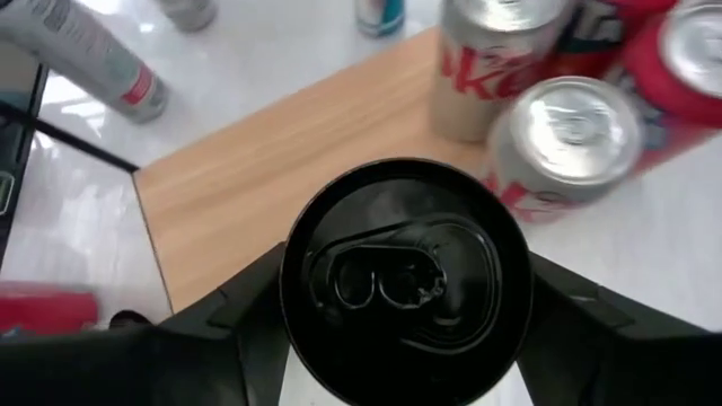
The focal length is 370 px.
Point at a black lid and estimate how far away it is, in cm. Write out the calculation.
Pixel: (407, 270)
Opposite edges: (281, 281), (531, 281)
Apparent span = 531 - 281 = 250 px
Physical span ≈ 5.5 cm
Distance from the camera = focal length × physical span / apparent span = 370 × 5.5 / 250 = 8.1 cm
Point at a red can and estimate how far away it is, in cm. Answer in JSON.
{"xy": [607, 20], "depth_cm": 20.5}
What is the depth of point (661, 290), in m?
0.288
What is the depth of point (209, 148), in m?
0.318
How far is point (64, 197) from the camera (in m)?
0.375
